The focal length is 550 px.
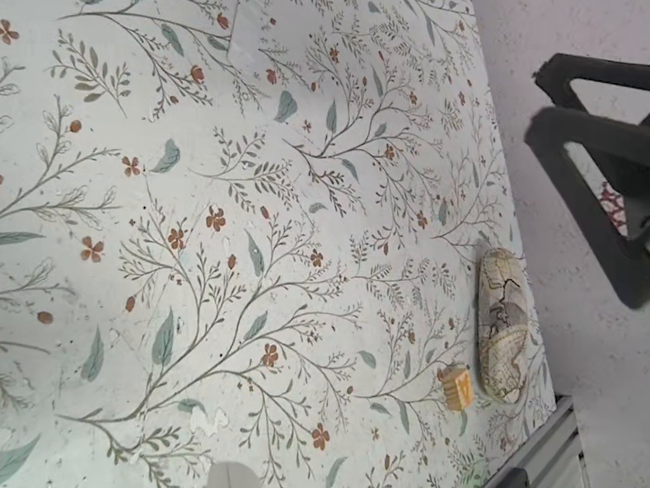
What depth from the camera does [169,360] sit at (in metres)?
0.315

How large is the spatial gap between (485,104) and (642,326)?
333 millimetres

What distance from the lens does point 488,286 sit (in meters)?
0.641

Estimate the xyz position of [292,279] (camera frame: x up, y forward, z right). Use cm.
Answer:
(-2.4, 41.0, -2.8)

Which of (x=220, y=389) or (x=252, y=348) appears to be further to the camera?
(x=252, y=348)

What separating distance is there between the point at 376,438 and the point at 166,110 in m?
0.293

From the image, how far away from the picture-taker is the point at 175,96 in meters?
0.347

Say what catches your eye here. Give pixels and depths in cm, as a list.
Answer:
- orange tag (456, 388): 55.7 cm

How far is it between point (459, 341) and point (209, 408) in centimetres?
33.6

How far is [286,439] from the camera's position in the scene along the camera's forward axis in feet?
1.254

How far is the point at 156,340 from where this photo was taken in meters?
0.311

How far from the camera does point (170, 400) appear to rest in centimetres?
31.2

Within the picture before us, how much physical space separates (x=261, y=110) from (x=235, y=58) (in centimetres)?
4.0

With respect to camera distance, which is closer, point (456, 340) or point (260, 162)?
point (260, 162)

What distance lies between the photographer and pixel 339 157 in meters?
0.482

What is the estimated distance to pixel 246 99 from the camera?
40.0 cm

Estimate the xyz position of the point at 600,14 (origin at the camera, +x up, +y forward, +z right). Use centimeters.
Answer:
(28.0, 75.7, 34.8)

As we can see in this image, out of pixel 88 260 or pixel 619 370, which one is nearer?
pixel 88 260
